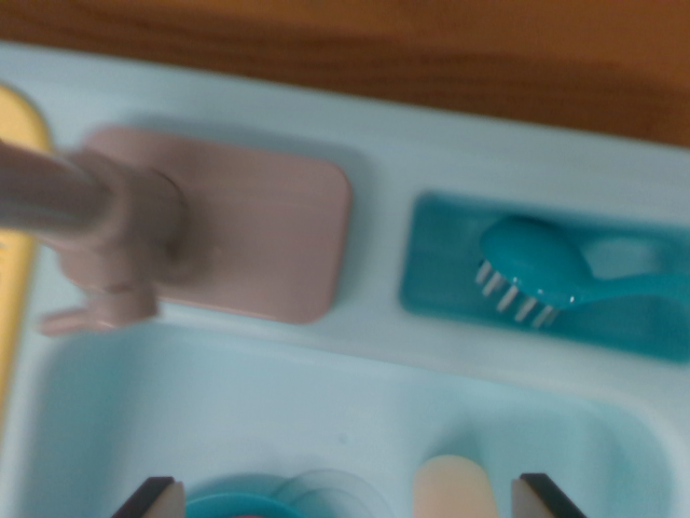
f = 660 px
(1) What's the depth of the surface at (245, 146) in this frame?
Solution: 7.6 inches.
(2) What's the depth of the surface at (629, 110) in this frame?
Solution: 11.7 inches.
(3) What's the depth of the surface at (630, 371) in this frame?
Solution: 7.9 inches.
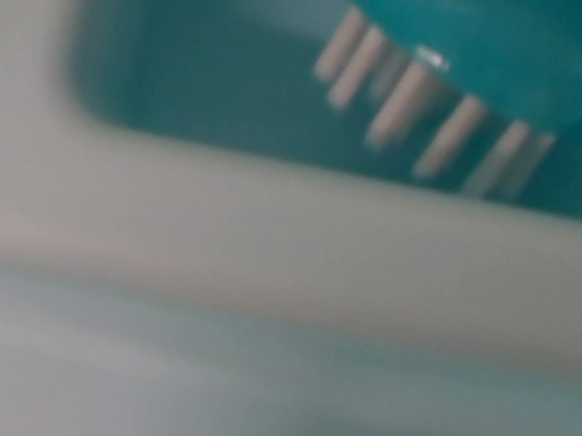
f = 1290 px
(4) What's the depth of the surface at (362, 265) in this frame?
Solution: 5.4 inches.
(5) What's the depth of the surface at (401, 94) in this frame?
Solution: 6.0 inches.
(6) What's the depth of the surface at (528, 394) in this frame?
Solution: 7.6 inches.
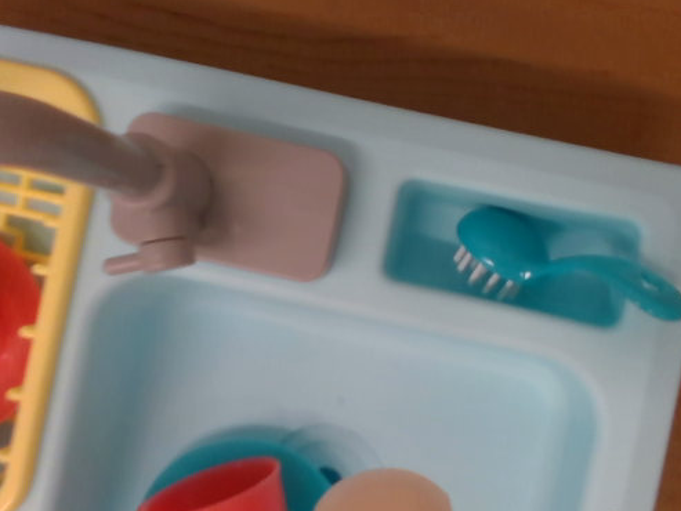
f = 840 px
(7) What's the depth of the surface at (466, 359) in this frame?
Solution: 15.0 inches.
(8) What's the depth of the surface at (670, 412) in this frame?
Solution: 12.1 inches.
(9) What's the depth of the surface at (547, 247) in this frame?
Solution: 13.5 inches.
